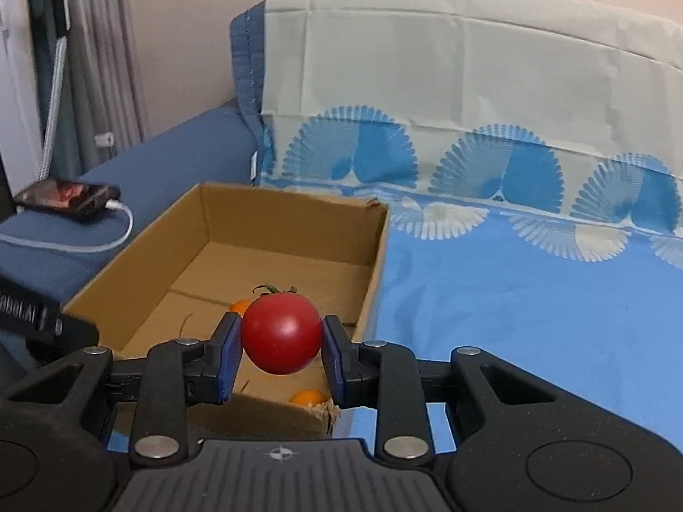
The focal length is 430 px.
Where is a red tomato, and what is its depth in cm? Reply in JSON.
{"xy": [281, 326], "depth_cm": 12.7}
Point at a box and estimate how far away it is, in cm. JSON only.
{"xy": [222, 242], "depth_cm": 65.2}
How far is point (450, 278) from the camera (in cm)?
58.2
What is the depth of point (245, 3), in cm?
94.5
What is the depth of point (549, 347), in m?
0.44
